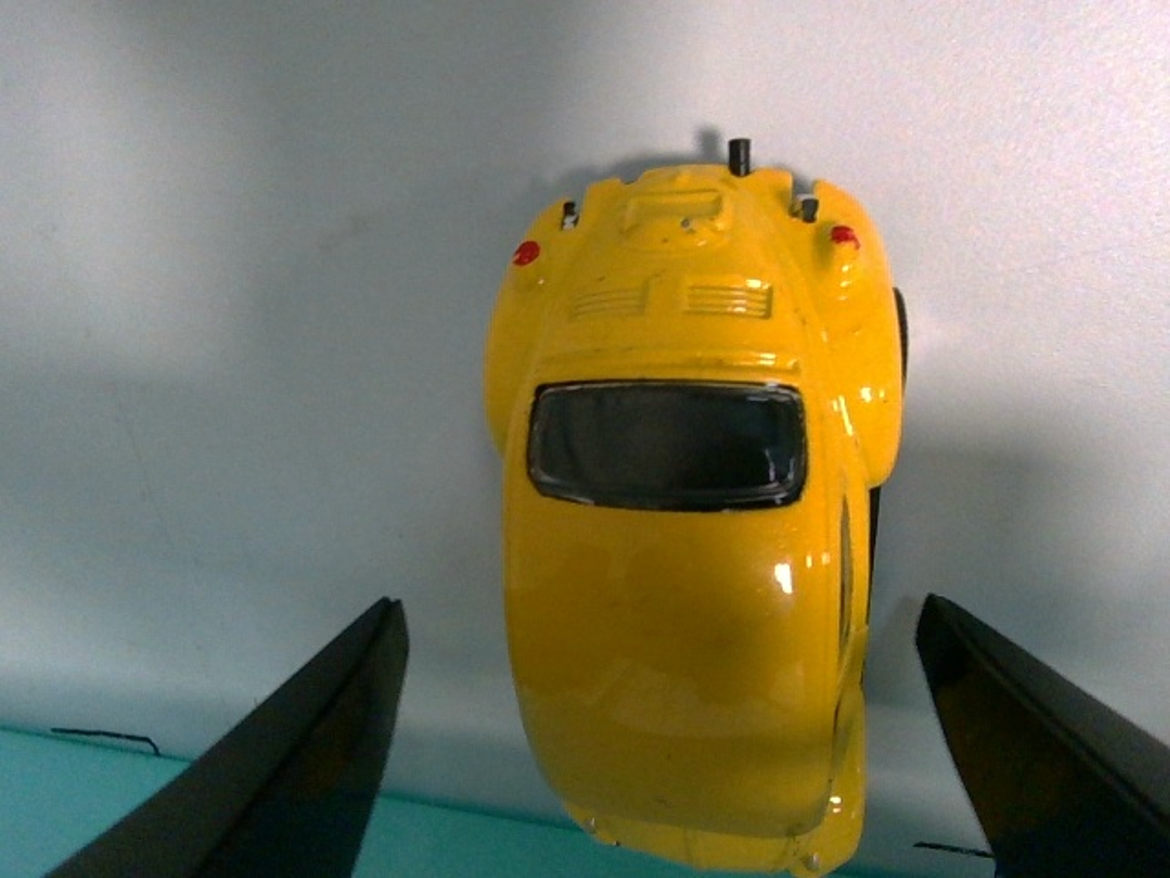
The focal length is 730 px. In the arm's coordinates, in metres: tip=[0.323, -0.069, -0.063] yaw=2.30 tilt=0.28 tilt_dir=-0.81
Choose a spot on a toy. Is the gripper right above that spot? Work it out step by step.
Toy: pixel (686, 551)
Where the gripper would land: (648, 603)
Gap right in the image ≈ 0.007 m
Gap up in the image ≈ 0.029 m
Image right, in the arm's axes = (cos(yaw), sin(yaw)) = (cos(2.30), sin(2.30)) = (-0.666, 0.746)
Image up, in the arm's axes = (-sin(yaw), cos(yaw)) = (-0.746, -0.666)
Move = gap right × image right + gap up × image up = 0.007 × (-0.666, 0.746) + 0.029 × (-0.746, -0.666) = (-0.026, -0.014) m
New position = tip + move = (0.323, -0.069) + (-0.026, -0.014) = (0.297, -0.083) m
Length of the move = √((-0.026)² + (-0.014)²) = 0.030 m
Lined up (within 0.02 m)? 0.030 ≥ 0.02, so no
